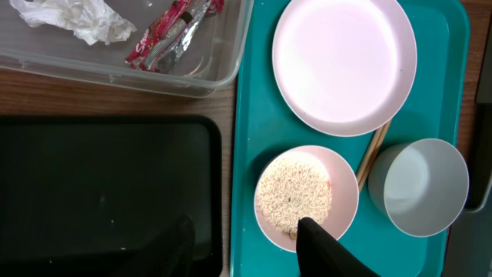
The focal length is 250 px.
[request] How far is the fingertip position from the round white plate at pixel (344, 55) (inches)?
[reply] 11.4 in.
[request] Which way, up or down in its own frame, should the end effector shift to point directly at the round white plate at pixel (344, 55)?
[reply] Up.
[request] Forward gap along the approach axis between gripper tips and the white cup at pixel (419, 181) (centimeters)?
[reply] 21.4 cm.
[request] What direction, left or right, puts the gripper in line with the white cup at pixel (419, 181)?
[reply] Right.
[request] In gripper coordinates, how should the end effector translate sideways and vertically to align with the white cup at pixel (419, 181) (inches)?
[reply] 9.5 in right, 5.2 in down.
